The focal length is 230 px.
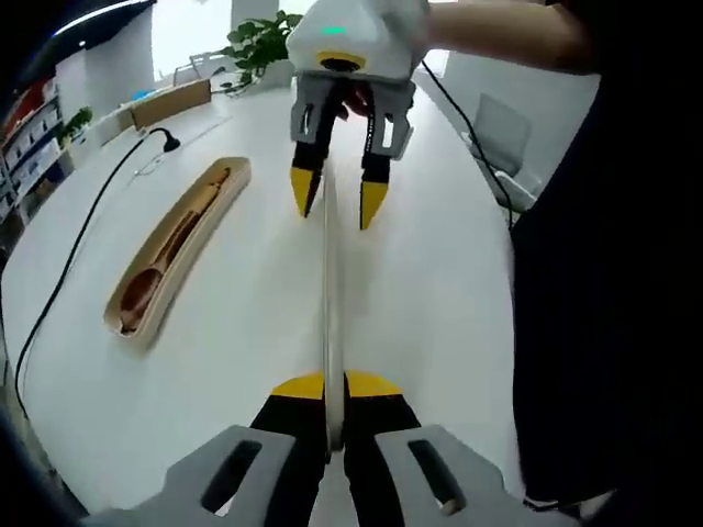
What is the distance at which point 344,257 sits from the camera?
20.0cm

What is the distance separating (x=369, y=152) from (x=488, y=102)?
163.7 cm

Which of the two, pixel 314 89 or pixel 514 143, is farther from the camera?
pixel 514 143

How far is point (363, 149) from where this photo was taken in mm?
341

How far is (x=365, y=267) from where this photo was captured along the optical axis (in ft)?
0.644

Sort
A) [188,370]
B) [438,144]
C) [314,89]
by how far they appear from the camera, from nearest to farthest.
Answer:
[188,370]
[314,89]
[438,144]

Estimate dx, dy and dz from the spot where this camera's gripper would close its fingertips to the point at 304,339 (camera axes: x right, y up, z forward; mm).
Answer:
(-23, -1, 28)

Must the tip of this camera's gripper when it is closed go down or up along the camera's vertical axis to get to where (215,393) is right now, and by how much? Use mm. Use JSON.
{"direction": "down", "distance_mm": 34}

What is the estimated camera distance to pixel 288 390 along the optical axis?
0.265 ft

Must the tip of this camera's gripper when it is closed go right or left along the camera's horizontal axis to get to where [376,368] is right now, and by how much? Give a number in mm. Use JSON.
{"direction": "right", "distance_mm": 25}

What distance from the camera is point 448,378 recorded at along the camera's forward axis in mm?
143

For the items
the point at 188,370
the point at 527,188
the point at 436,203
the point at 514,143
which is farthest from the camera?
the point at 527,188

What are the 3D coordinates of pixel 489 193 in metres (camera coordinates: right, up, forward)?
(0.250, 0.120, 0.324)

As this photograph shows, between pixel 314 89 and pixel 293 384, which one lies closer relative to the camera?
pixel 293 384

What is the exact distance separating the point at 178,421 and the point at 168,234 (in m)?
0.166

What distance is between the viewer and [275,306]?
0.164 metres

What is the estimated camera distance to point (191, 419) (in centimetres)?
10.2

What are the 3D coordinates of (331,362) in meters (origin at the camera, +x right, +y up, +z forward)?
(-0.005, -0.040, 0.088)

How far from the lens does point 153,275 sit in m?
0.147

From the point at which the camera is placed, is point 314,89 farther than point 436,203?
No

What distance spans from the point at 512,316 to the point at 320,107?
25.9cm

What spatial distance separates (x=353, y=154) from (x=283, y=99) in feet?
1.444

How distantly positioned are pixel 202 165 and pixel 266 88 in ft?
2.150

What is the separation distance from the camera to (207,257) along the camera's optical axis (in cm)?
18.2

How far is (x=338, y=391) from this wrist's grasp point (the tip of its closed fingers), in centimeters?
4.4

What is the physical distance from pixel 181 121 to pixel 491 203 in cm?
76.6

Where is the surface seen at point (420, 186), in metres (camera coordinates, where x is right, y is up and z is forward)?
(0.106, 0.107, 0.293)
